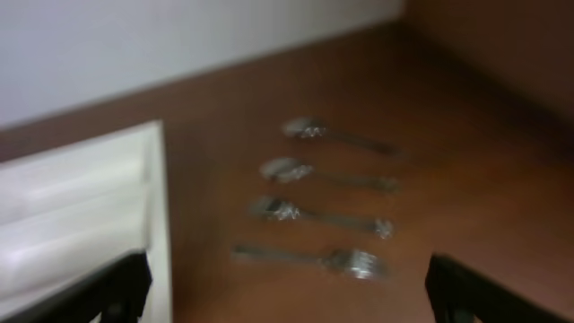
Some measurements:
Should the TCP slide left or right to align with the thin metal utensil @ <273, 209>?
Left.
How big is the gap between the gripper tips and the metal spoon @ <285, 170>?
33.3 centimetres.
Along the tool's pointing axis, how far past the tip is the thin metal utensil @ <273, 209>?
25.1 centimetres.
